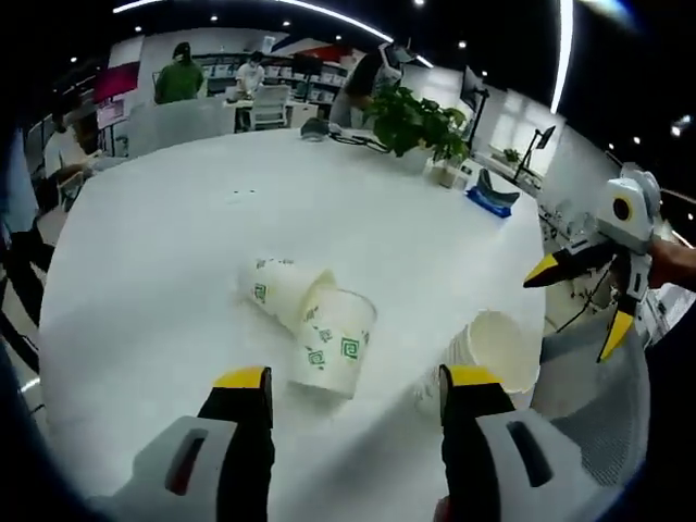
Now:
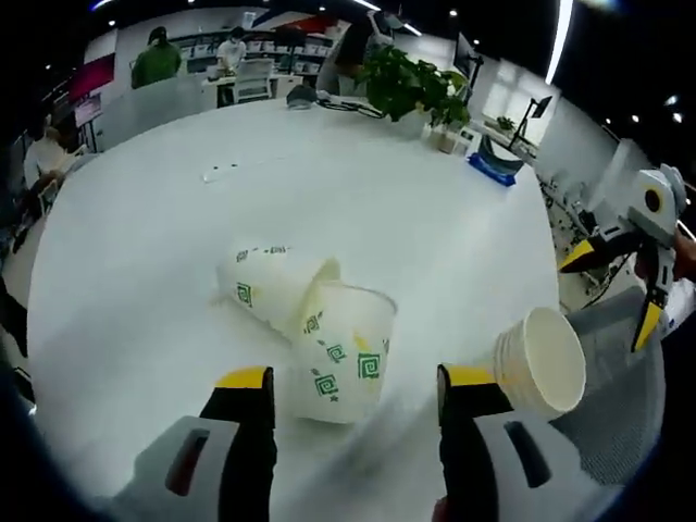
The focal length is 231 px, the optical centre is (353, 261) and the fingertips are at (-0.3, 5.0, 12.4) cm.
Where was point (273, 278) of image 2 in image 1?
[283, 282]
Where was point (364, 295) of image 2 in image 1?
[351, 296]
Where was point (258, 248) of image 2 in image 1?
[273, 259]
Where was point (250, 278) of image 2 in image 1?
[266, 281]
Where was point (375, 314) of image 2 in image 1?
[358, 313]
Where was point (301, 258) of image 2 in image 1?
[305, 267]
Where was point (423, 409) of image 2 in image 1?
[400, 405]
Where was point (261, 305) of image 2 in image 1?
[272, 302]
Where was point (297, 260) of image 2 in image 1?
[301, 269]
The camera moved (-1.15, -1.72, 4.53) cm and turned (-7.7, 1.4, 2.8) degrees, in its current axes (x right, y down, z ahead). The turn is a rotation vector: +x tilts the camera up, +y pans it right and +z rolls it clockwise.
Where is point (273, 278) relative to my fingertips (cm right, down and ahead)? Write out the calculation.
In image 1: (283, 282)
Lens distortion: small
Without the rotation = (283, 282) rotated by (7.7, -1.4, -2.8) degrees = (277, 254)
Shift in y = 254 - 278 = -24 px
Pixels from centre = 254 - 261 = -7 px
Depth = (focal length * move down - pixels from centre * move ahead) / shift = (231 * (-1.72) - (-7) * 4.53) / (-24) = (-397.32 - (-31.71)) / (-24) = -365.61 / (-24) = 15.2 cm
Right of the camera ≈ -5.5 cm
Down from the camera ≈ 1.2 cm
Offset = (right, down, depth) - fingertips = (-5.5, 1.2, 15.2) - (-0.3, 5.0, 12.4) = (-5.2, -3.8, 2.8) cm
Between the fingers? no
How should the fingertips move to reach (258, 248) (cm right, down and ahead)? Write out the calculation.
In image 1: (273, 259)
Lens distortion: small
Without the rotation = (273, 259) rotated by (7.7, -1.4, -2.8) degrees = (265, 232)
Shift in y = 232 - 248 = -16 px
Pixels from centre = 232 - 261 = -29 px
Depth = (focal length * move down - pixels from centre * move ahead) / shift = (231 * (-1.72) - (-29) * 4.53) / (-16) = (-397.32 - (-131.37)) / (-16) = -265.95 / (-16) = 16.6 cm
Right of the camera ≈ -7.3 cm
Down from the camera ≈ -1.0 cm
Offset = (right, down, depth) - fingertips = (-7.3, -1.0, 16.6) - (-0.3, 5.0, 12.4) = (-7.0, -6.0, 4.2) cm
Between the fingers? no
